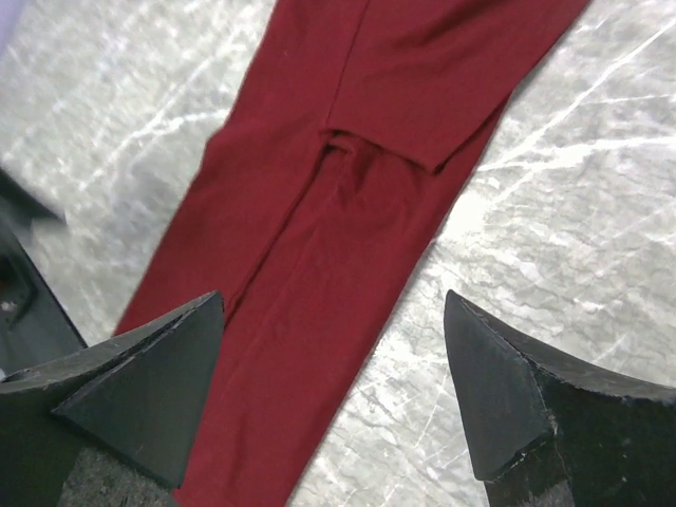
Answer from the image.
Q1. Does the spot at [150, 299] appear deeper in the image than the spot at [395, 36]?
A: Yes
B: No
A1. A: Yes

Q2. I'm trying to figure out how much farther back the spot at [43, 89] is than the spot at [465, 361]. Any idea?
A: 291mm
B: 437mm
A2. B: 437mm

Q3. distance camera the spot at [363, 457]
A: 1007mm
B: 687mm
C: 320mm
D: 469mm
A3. C: 320mm

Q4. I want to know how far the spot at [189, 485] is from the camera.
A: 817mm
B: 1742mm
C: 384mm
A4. C: 384mm

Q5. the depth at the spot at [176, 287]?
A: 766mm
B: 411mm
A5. B: 411mm

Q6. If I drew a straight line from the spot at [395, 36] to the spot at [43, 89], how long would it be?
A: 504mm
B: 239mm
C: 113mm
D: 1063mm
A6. A: 504mm

